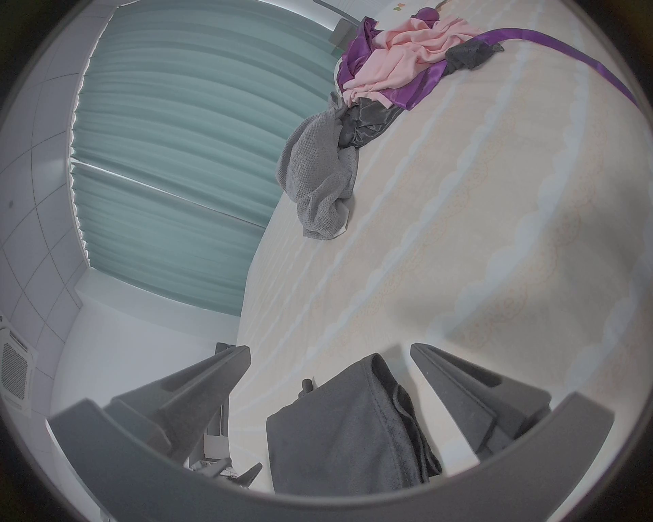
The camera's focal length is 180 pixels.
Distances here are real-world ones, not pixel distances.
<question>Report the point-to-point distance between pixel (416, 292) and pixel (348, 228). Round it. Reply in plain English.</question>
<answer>Roughly 0.14 metres.</answer>
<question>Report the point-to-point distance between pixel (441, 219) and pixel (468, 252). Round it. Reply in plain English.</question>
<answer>Roughly 0.04 metres.</answer>
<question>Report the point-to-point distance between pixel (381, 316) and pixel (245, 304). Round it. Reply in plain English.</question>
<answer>Roughly 1.08 metres.</answer>
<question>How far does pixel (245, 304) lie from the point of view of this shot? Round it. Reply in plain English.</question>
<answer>1.04 metres.</answer>
